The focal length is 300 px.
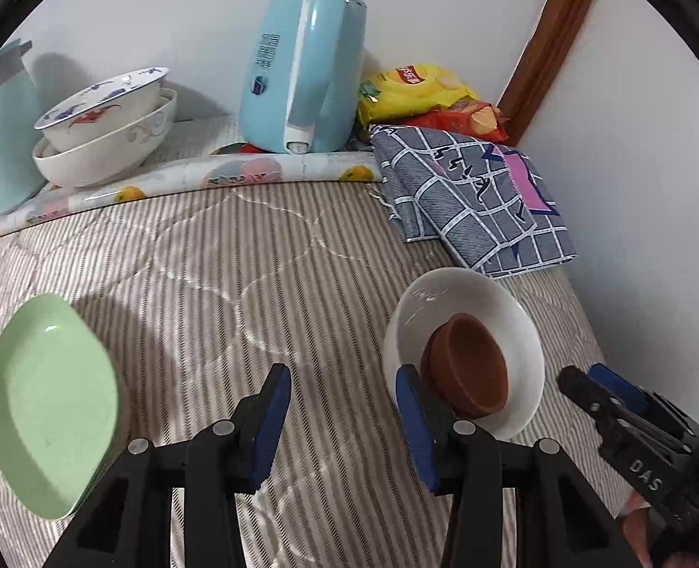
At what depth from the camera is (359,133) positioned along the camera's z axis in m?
0.36

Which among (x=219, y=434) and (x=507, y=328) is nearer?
(x=219, y=434)

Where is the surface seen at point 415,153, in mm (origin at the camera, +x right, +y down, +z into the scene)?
(64, -127, 263)

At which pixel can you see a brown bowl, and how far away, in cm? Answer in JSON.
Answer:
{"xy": [468, 367], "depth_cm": 17.8}

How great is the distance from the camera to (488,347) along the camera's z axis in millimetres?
190

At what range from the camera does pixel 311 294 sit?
22.9 cm

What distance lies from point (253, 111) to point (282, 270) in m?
0.19

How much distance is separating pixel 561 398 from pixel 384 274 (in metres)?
0.23

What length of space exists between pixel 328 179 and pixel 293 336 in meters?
0.18

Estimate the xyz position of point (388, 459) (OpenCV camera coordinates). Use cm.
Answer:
(2.7, 11.6, 17.1)

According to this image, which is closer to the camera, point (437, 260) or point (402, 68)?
point (437, 260)

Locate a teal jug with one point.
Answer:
(2, 126)

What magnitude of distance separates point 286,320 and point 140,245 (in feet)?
0.51

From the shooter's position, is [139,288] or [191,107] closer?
[139,288]

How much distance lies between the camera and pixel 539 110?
422mm

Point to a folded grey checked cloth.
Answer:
(473,198)

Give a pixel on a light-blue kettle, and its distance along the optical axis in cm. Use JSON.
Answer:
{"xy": [300, 69], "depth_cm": 19.1}

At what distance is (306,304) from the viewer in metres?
0.22

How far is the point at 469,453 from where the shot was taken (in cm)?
6.3

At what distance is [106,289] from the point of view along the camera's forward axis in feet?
0.60

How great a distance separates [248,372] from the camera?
7.25 inches

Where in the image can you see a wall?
(637, 155)

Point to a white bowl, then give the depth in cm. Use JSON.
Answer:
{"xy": [517, 328], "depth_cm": 19.5}
